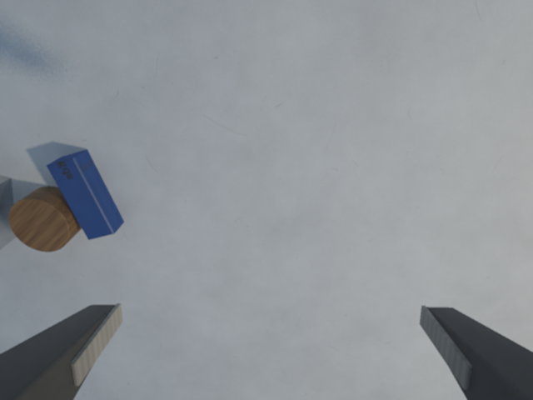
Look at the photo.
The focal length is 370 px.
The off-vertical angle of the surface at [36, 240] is 90°.
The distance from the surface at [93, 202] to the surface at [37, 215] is 39mm.
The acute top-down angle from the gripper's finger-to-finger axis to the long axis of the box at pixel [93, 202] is 74°.
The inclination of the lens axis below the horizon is 64°.
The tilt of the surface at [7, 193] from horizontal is 90°.
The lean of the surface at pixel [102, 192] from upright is 0°.
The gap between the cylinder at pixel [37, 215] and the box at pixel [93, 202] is 5mm.
